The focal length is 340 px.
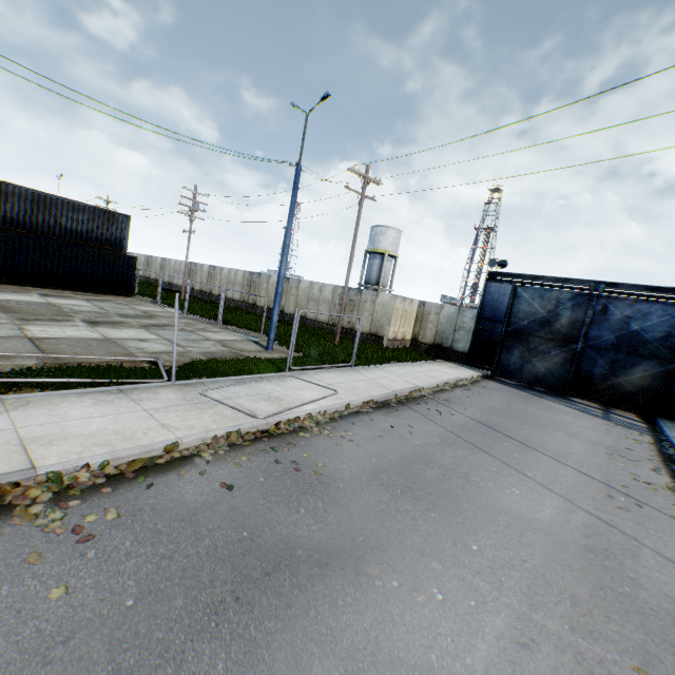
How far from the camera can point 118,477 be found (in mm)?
4738

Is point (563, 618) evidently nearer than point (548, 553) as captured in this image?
Yes

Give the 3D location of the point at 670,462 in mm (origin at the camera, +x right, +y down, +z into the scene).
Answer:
(9936, 3732, 10078)

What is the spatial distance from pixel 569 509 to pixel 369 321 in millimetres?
16978

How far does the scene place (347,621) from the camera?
325 cm

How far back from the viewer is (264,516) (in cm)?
450

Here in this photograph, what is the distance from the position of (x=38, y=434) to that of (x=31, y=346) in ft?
18.7

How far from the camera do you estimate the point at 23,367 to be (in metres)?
7.82

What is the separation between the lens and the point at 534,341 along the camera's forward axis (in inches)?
767

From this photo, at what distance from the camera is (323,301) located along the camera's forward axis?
82.2 ft

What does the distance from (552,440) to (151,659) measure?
10.9m

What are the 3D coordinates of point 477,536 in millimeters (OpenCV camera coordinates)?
(2033, 2892, 4910)

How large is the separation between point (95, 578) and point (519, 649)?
13.6 ft

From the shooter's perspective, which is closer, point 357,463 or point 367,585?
point 367,585

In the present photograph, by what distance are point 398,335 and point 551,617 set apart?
19267mm

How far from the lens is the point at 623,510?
6.51m

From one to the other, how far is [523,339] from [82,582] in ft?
70.4

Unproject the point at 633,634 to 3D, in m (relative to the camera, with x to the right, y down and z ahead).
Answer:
(3.26, 3.27, 3.71)

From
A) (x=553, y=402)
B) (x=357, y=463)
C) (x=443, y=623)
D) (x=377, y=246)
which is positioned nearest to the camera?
(x=443, y=623)

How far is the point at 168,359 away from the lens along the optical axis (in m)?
10.4

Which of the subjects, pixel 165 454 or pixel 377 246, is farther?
pixel 377 246

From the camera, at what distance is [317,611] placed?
330cm

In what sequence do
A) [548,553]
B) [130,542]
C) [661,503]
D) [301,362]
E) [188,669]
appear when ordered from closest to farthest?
[188,669] < [130,542] < [548,553] < [661,503] < [301,362]
